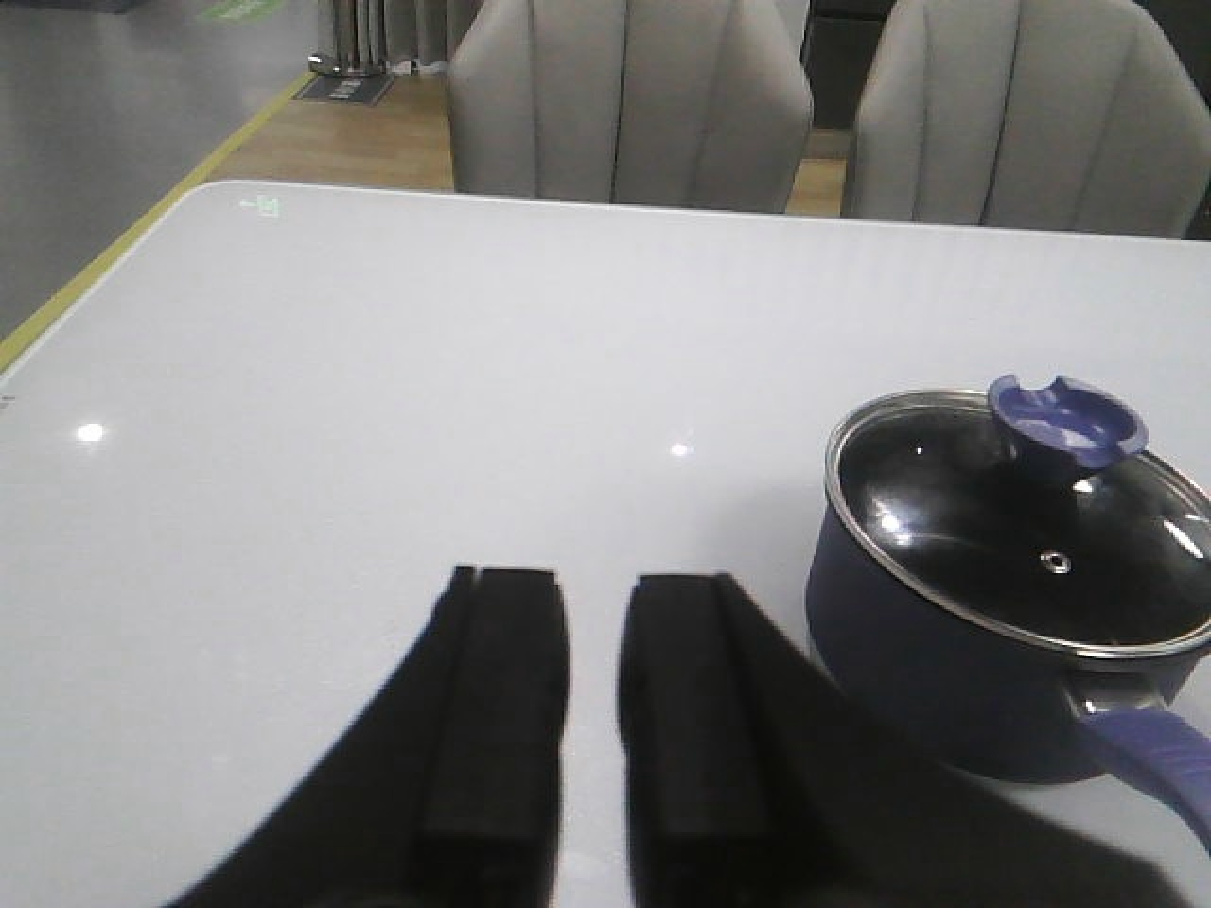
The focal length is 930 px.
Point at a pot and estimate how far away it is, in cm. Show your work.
Location: (1011, 577)
Endpoints: (1008, 377), (1008, 778)
Size in pixels = 778 - 377 = 401 px
Real size ≈ 16.1 cm
Depth = focal length * real size / size in pixels = 930 * 16.1 / 401 = 37.3 cm
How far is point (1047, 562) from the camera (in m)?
0.357
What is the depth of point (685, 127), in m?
1.300
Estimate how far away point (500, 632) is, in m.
0.103
